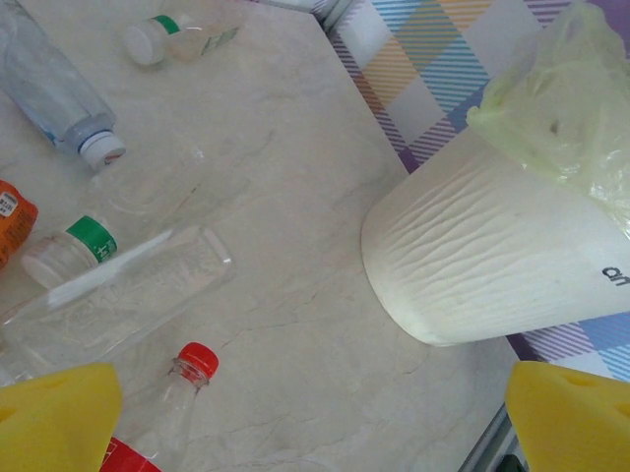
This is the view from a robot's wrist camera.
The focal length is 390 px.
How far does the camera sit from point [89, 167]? about 13.4 inches
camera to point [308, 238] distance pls about 17.8 inches
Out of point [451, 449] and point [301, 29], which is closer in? point [451, 449]
